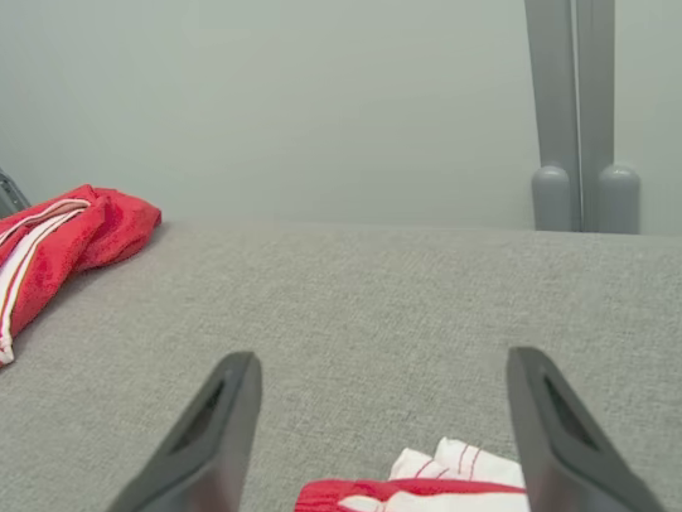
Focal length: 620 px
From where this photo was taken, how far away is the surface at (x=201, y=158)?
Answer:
Roughly 88.6 centimeters from the viewpoint.
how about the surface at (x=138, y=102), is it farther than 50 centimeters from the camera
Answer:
yes
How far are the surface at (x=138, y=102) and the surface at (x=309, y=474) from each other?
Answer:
My estimate is 73.9 centimeters.
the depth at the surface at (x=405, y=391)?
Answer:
Around 27.5 centimeters.
